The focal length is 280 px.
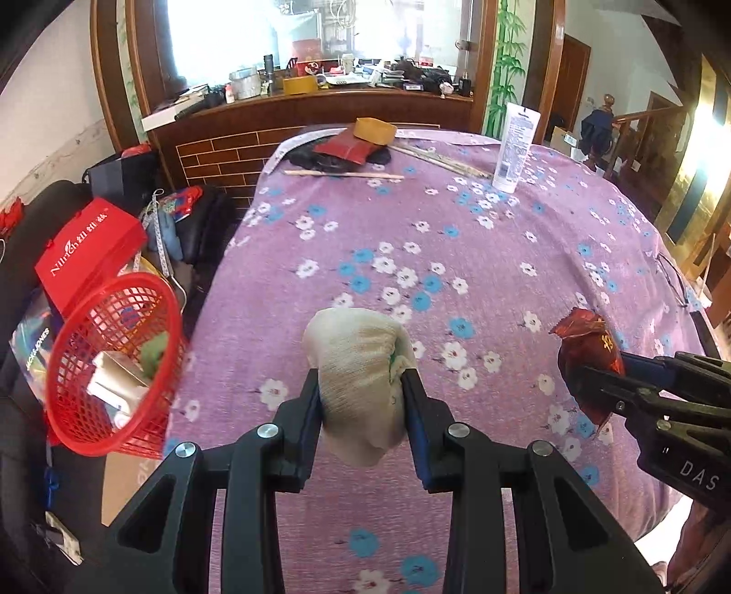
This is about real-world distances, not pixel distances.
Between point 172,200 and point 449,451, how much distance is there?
1.104m

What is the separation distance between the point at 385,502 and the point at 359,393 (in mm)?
121

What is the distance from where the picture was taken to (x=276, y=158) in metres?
0.441

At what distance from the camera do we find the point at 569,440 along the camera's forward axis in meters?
0.169

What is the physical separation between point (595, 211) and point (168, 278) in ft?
3.441

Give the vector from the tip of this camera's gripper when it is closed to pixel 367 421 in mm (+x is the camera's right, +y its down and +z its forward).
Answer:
(1, 5, -41)

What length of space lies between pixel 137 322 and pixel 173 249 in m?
0.562

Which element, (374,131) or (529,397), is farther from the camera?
(374,131)

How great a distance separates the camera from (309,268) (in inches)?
11.39

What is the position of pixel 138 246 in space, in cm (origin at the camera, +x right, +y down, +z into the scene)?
(-64.9, -16.5, 60.2)

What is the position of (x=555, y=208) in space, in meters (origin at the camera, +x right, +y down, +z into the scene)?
(0.346, -0.174, 0.400)

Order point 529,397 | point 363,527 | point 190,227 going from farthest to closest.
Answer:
point 190,227 → point 529,397 → point 363,527

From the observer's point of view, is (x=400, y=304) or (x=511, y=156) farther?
(x=511, y=156)

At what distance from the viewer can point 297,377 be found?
0.213 meters

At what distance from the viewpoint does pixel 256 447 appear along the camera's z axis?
0.068 metres

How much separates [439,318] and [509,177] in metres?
0.325

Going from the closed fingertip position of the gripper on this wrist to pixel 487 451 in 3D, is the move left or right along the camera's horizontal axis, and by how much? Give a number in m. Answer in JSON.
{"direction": "right", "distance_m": 0.035}

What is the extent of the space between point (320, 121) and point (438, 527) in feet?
3.095

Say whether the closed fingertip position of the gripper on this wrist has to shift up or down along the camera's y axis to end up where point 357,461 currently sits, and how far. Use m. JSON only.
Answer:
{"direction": "down", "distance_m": 0.030}

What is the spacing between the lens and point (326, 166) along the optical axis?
15.87 inches

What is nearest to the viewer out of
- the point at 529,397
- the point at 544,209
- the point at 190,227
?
the point at 529,397

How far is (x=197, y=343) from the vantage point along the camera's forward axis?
0.227 meters

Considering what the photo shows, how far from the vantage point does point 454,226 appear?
34.1 centimetres

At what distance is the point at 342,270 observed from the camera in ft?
0.943

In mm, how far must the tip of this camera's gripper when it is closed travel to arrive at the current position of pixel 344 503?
100

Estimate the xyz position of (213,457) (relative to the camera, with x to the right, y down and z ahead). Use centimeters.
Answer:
(-4.6, 4.7, 6.7)
